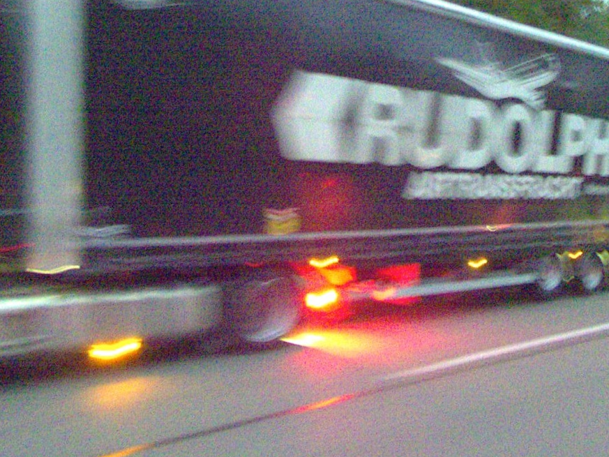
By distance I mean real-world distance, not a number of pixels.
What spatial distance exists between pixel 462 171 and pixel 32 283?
213 inches

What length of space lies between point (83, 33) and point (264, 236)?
2.56 metres

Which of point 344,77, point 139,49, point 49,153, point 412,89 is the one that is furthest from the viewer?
point 412,89

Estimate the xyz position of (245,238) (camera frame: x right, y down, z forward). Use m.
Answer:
(-0.57, 0.09, 6.77)

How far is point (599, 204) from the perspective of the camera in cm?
1143

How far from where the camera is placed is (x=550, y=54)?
404 inches

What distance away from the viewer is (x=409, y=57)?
8.29 m

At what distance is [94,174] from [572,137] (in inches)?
295

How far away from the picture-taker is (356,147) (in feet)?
25.6

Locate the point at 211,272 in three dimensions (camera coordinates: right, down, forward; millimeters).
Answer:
(-923, 417, 6909)

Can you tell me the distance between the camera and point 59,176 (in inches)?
220

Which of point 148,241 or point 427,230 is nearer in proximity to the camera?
point 148,241

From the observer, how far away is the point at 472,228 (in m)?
9.13

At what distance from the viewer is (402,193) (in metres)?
8.24

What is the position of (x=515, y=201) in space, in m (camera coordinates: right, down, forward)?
(2.99, -0.37, 9.77)

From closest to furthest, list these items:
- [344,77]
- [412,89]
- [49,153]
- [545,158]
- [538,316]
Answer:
[49,153] < [344,77] < [412,89] < [538,316] < [545,158]

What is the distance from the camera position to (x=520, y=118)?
9.87m

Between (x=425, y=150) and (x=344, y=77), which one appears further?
(x=425, y=150)

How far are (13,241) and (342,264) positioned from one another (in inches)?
156

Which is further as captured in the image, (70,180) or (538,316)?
(538,316)

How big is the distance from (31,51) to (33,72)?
159mm

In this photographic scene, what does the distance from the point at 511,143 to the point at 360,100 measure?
3.04 metres

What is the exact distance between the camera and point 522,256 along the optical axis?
10472 mm
